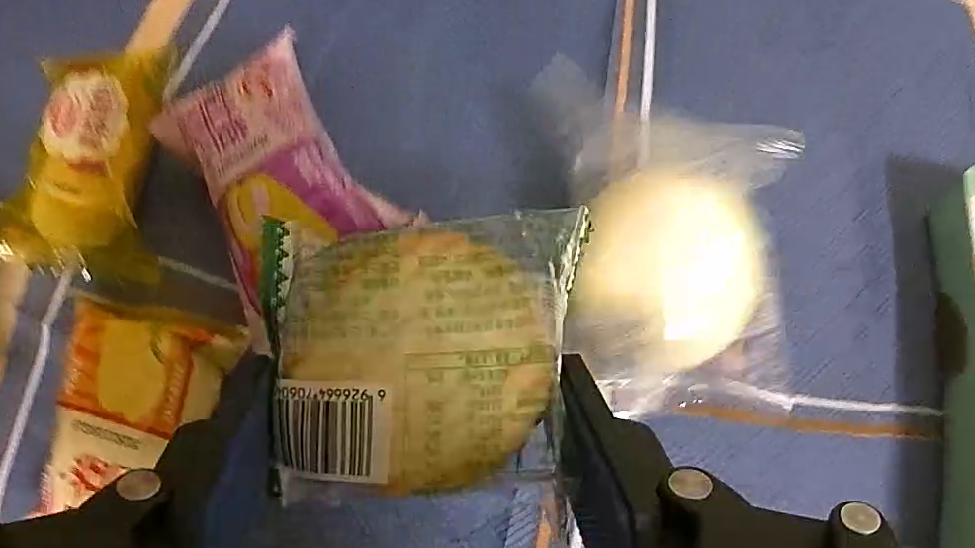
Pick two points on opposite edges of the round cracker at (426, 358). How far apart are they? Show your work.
Physical span ≈ 4.9 cm
Edges: (281, 368), (555, 351)
Apparent span = √((555 − 281)² + (368 − 351)²) = 275 px
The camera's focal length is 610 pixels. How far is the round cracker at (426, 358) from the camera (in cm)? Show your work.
Depth = focal length × physical span ÷ apparent span = 610 × 4.9 ÷ 275 = 10.9 cm
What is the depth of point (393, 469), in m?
0.10
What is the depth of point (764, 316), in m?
0.17
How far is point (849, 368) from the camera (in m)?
0.15
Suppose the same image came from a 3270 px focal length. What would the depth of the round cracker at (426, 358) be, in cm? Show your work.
Depth = focal length × physical span ÷ apparent span = 3270 × 4.9 ÷ 275 = 58.3 cm
